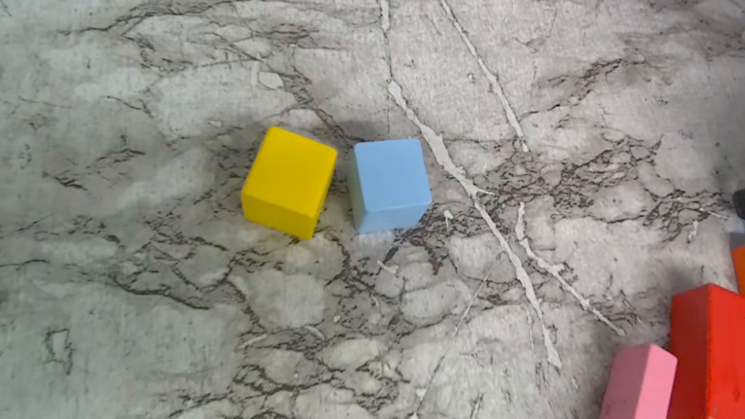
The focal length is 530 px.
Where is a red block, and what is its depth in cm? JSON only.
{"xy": [715, 319], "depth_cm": 24.4}
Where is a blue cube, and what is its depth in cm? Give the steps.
Pixel: (389, 175)
Endpoints: (350, 189), (428, 180)
Apparent size = sqrt((428 - 350)^2 + (189 - 180)^2) = 79 px
Physical size: about 3.3 cm
Depth = focal length * physical size / apparent size = 530 * 3.3 / 79 = 22.1 cm
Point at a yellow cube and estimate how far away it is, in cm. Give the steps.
Pixel: (288, 181)
Endpoints: (272, 228), (304, 137)
Apparent size = sqrt((304 - 272)^2 + (228 - 137)^2) = 96 px
Physical size: about 3.7 cm
Depth = focal length * physical size / apparent size = 530 * 3.7 / 96 = 20.4 cm
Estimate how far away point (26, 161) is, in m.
0.21
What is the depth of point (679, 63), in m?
0.34
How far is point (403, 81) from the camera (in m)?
0.27
